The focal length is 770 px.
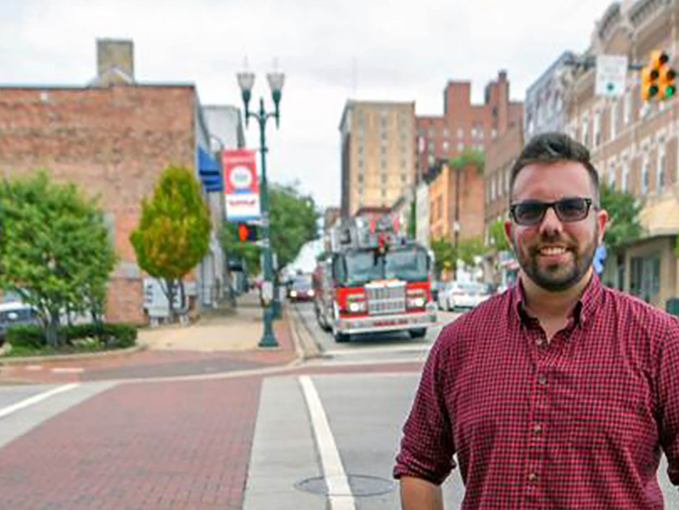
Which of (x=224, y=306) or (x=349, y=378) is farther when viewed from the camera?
(x=224, y=306)

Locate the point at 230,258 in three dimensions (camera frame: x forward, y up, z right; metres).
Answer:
(59.19, -0.23, -8.26)

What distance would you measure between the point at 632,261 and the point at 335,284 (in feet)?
67.3

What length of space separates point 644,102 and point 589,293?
3393 centimetres

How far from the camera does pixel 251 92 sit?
19.6m

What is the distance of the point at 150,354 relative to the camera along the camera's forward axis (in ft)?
61.6

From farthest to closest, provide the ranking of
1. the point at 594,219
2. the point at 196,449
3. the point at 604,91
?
the point at 604,91
the point at 196,449
the point at 594,219

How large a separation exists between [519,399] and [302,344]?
64.7 ft

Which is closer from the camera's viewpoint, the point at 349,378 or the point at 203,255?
the point at 349,378

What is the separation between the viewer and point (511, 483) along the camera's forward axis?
1915 mm

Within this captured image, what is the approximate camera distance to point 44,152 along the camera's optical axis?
3175 centimetres

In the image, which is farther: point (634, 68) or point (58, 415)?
point (634, 68)

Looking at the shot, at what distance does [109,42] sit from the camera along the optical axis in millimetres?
41465

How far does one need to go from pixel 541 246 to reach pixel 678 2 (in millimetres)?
31012

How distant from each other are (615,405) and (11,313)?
24.8m

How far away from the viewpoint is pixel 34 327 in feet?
65.0

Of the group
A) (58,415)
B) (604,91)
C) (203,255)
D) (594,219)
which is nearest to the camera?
(594,219)

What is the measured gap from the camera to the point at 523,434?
1.91m

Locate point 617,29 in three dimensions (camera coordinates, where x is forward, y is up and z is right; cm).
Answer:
(3489, 1043, 1289)

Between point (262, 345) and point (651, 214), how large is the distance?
738 inches

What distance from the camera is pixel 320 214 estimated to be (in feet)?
167

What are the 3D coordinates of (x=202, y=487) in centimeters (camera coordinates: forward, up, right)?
(667, -194, -115)

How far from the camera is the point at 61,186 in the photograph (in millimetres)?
18959
